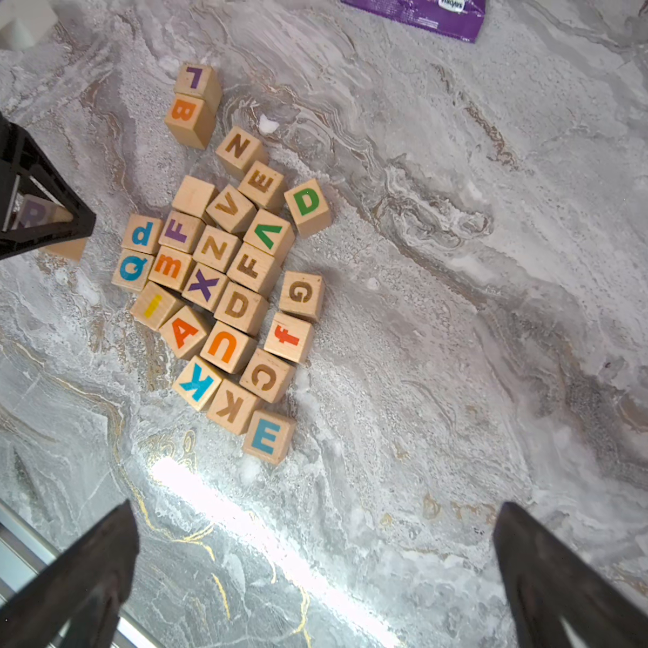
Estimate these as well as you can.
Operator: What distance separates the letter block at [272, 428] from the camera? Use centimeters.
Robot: 26.6 centimetres
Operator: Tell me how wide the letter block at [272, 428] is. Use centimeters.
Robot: 3.3 centimetres
